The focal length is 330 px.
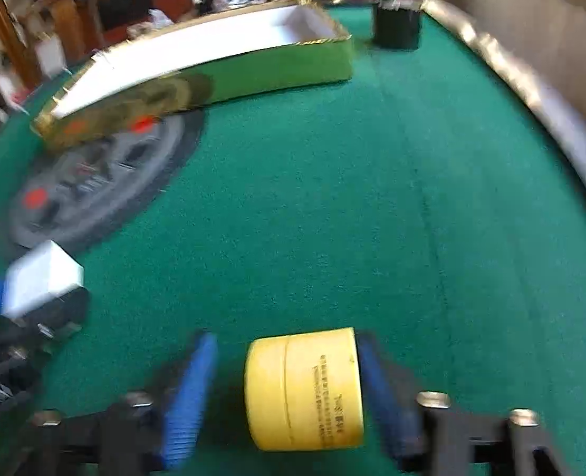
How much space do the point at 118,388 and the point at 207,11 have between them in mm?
2003

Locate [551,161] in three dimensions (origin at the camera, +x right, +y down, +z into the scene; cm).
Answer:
(19.6, -6.1, 18.3)

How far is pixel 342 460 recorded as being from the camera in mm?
102

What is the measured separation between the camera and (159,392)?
0.075 m

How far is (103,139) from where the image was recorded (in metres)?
0.270

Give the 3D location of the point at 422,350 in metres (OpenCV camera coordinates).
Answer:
(0.055, 0.047, 0.124)

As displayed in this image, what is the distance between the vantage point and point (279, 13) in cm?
38.3

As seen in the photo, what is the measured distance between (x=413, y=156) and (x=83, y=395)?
9.38 inches

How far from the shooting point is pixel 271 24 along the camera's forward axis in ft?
1.280

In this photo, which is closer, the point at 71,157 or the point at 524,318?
the point at 524,318

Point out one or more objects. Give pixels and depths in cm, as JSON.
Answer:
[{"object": "dark jar", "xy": [396, 26], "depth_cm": 28.9}, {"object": "yellow round jar", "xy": [306, 389], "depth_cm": 9.1}, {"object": "adapter", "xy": [42, 279], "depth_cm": 13.8}]

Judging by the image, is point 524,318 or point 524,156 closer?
point 524,318

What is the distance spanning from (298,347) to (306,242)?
7.3 centimetres

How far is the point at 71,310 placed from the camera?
0.135 metres

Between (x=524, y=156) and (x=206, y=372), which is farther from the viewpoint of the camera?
(x=524, y=156)

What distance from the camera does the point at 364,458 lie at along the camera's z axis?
10.1 centimetres

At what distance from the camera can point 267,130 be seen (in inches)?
9.14

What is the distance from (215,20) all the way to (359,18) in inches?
8.37
